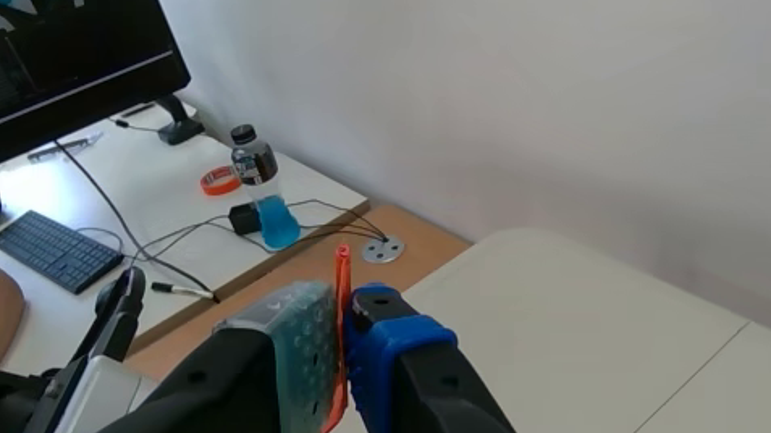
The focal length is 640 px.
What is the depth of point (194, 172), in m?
1.460
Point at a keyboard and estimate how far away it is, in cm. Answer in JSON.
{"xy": [55, 251], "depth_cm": 127.9}
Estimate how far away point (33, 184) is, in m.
1.576
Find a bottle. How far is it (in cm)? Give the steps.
Pixel: (256, 165)
Endpoints: (242, 127), (284, 246)
Span in the image = sqrt((284 - 242)^2 + (246 - 127)^2) = 126 px
Physical span: about 22.6 cm
Distance = focal length * physical span / span in the image = 640 * 22.6 / 126 = 114.8 cm
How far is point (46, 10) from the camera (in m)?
1.210
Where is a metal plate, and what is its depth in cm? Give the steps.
Pixel: (388, 251)
Endpoints: (363, 258), (404, 244)
Span in the image = sqrt((404 - 363)^2 + (258 - 244)^2) = 43 px
Physical span: about 7.6 cm
Distance = focal length * physical span / span in the image = 640 * 7.6 / 43 = 113.1 cm
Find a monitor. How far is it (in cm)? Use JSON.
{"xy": [23, 36], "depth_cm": 121.0}
